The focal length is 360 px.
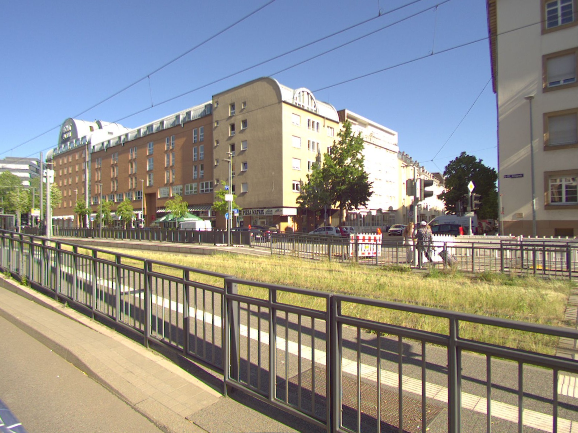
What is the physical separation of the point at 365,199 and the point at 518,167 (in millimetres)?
23832

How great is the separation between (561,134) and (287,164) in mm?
27848

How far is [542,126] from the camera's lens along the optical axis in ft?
67.5

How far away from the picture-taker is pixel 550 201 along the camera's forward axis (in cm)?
2037

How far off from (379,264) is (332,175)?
30.0 metres

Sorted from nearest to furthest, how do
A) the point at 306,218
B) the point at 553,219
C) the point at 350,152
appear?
1. the point at 553,219
2. the point at 350,152
3. the point at 306,218

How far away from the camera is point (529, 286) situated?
8.98 meters

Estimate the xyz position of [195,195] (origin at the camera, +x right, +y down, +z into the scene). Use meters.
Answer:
(-14.48, -3.23, 54.96)

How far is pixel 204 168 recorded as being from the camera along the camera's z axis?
5331cm

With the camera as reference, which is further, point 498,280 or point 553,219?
point 553,219

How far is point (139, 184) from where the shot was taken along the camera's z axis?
215ft

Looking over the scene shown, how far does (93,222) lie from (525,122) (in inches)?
2757

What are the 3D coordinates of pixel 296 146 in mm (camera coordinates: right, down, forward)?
(870, -8561, 45295)

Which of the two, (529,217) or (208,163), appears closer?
(529,217)

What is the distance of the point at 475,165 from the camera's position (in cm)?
5447

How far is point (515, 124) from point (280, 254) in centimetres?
1579

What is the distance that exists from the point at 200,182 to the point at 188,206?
5.06 meters

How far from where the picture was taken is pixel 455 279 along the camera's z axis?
990 centimetres

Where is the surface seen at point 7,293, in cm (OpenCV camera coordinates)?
(-551, 147, 677)

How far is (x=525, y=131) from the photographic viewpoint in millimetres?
21051

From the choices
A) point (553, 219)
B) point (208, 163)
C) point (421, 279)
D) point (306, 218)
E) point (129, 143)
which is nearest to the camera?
point (421, 279)

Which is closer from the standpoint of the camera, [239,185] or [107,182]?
[239,185]

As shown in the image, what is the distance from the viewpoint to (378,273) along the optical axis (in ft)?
35.7
